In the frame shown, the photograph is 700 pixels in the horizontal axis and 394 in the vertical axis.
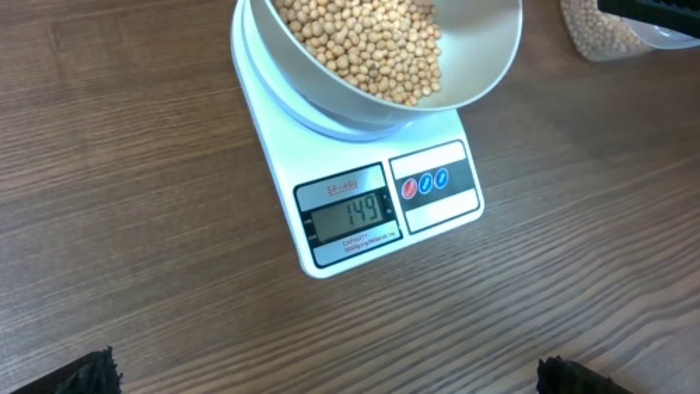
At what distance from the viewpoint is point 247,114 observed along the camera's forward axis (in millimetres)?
310

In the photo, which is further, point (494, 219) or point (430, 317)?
point (494, 219)

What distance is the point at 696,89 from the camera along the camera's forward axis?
51.1 cm

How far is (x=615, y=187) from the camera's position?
42.9 centimetres

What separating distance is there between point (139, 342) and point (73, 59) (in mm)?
175

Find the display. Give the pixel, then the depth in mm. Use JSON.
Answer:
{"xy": [349, 213], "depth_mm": 301}

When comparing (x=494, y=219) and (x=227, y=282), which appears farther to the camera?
(x=494, y=219)

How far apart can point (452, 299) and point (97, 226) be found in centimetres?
24.4

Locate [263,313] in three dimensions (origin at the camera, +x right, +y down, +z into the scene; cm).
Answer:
(-5.5, 7.4, 28.4)

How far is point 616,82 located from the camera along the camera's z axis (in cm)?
46.2

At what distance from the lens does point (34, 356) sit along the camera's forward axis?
234 millimetres

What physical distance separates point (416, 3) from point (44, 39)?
0.238 meters

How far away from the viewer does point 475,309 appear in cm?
34.3

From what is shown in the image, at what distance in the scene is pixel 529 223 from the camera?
381mm

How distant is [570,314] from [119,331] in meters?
0.340

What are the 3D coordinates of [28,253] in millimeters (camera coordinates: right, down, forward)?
(-177, 31, 244)

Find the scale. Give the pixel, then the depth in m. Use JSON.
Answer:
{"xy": [367, 168], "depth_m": 0.310}

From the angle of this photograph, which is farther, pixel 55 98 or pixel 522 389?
pixel 522 389

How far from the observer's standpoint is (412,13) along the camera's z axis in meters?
0.316
